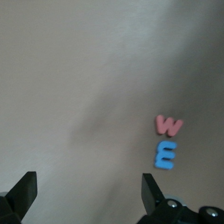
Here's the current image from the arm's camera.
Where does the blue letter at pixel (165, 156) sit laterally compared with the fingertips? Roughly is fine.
right 10 cm
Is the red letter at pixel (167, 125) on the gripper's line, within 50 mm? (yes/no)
no
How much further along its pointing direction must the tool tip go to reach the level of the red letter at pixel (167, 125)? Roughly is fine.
8 cm
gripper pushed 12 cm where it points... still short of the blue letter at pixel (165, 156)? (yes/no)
no
